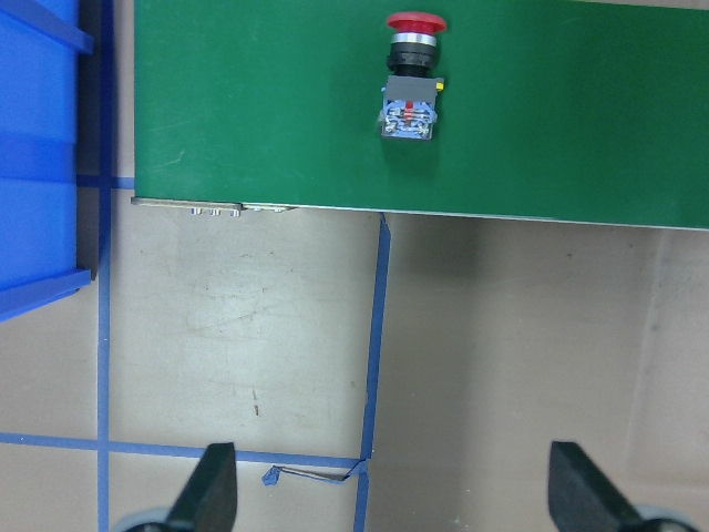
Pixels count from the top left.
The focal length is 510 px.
Input: left/right + up/down from the tool axis to the blue bin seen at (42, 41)
Reply in plain English.
Output: Centering the claw on the blue bin means moving it 9.3 inches to the left and 7.6 inches up.
Input: I'm trying to aim at the red cap — tell me the sideways and up/down shift. Reply in plain English.
Output: Aligning the claw with the red cap in the end effector's frame takes 0.7 inches to the right and 7.8 inches up.
Input: how far forward along the gripper's axis is the blue bin relative to the finger tips
Reply in plain English.
Output: The fingertips would draw even with the blue bin after a forward move of 8.8 inches.
Input: How much approach distance remains between the fingertips and the red cap? Reply in plain English.
Output: Ignoring sideways offset, the red cap is ahead of the fingertips along the gripper's axis by 7.9 inches.
